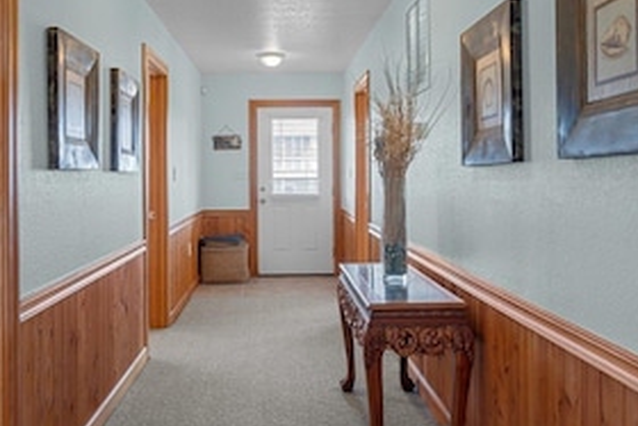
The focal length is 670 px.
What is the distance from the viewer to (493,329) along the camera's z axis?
252cm

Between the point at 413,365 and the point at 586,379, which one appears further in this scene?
the point at 413,365

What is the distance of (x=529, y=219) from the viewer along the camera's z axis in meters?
2.18

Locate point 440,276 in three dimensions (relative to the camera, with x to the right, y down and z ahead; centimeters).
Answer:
(57, 30, 326)

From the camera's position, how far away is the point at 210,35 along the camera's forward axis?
551 centimetres

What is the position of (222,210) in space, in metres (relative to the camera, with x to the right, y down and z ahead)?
(-1.15, -0.03, 7.76)

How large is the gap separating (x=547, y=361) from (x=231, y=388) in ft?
7.25

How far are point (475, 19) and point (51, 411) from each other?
2268 millimetres

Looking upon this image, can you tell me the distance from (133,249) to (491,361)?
7.59 ft

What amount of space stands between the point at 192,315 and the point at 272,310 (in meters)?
0.70

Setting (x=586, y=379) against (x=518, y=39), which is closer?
(x=586, y=379)

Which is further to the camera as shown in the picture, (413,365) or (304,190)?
(304,190)

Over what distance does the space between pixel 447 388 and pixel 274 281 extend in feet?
14.6

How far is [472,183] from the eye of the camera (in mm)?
2802

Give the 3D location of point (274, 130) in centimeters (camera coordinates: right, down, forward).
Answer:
(-54, -96, 774)

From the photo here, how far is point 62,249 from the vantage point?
2.67 meters

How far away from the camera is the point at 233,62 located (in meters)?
6.88

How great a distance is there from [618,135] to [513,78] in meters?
0.73

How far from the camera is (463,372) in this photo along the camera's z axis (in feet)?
8.81

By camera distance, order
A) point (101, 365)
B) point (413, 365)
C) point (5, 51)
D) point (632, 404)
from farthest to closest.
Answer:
point (413, 365)
point (101, 365)
point (5, 51)
point (632, 404)

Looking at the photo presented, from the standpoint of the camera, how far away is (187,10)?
4678mm

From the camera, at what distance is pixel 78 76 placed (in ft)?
8.98

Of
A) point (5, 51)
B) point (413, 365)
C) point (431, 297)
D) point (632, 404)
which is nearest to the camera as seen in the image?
point (632, 404)
